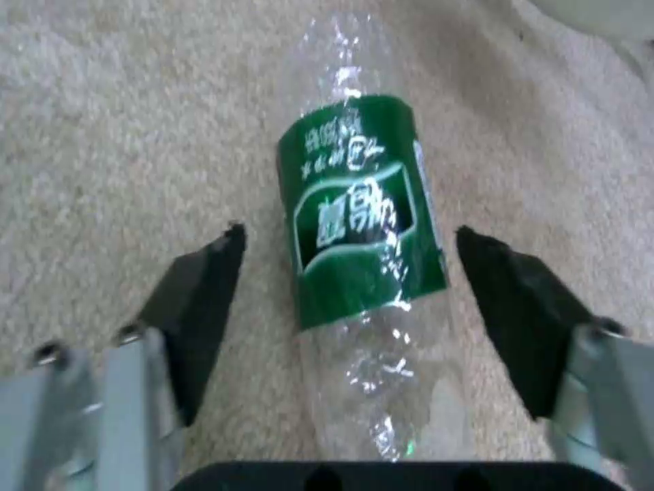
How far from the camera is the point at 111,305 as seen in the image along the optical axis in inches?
4.47

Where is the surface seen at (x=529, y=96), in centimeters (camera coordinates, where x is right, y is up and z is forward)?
(18.0, 10.0, 29.3)

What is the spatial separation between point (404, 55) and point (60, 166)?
0.202 metres

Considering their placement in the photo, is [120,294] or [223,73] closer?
[120,294]

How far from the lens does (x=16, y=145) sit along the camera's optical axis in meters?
0.116

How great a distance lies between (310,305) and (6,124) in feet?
0.386

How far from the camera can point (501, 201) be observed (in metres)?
0.228

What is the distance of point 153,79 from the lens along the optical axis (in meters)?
0.145

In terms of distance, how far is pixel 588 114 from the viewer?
0.338m

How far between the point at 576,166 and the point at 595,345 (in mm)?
280

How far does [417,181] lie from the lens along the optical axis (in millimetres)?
120

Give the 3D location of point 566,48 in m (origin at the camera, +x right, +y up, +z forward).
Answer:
(0.263, 0.163, 0.363)

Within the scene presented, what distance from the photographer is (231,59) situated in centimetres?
16.7

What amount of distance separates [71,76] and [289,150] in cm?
9.1

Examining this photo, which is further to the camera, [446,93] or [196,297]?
[446,93]

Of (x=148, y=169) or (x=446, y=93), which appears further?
(x=446, y=93)

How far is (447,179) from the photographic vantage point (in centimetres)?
21.0

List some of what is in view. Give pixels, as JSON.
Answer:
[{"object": "clear bottle", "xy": [360, 274]}]
